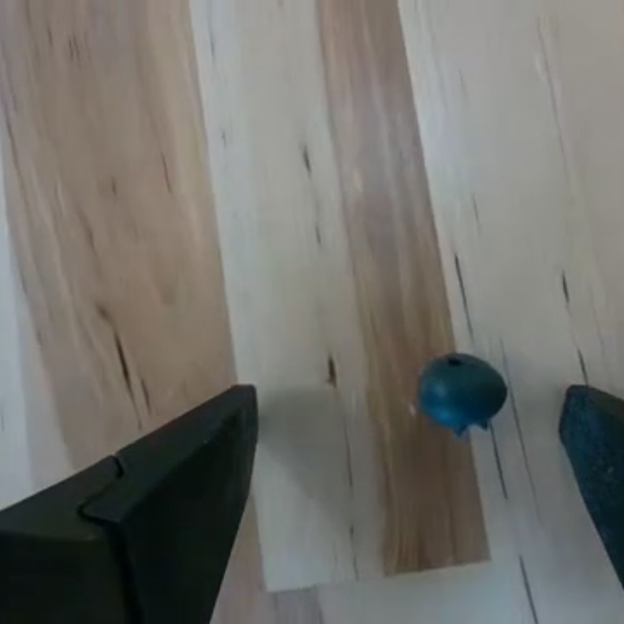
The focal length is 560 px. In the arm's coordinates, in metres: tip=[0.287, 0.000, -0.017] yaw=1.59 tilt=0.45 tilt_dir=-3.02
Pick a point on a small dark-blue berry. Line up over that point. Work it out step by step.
Small dark-blue berry: at (461, 390)
Going straight down, the gripper lands at: (425, 414)
Error right in the picture ≈ 0.006 m
Error up in the picture ≈ 0.005 m
Picture right, in the arm's axes = (cos(yaw), sin(yaw)) = (cos(1.59), sin(1.59)) = (-0.019, 1.000)
Picture up, in the arm's axes = (-sin(yaw), cos(yaw)) = (-1.000, -0.019)
Move = error right × picture right + error up × picture up = 0.006 × (-0.019, 1.000) + 0.005 × (-1.000, -0.019) = (-0.005, 0.006) m
Goal = tip + move = (0.287, 0.000) + (-0.005, 0.006) = (0.282, 0.006) m
Distance to move = √((-0.005)² + 0.006²) = 0.008 m
Lined up already (within 0.02 m)? 0.008 < 0.02, so yes
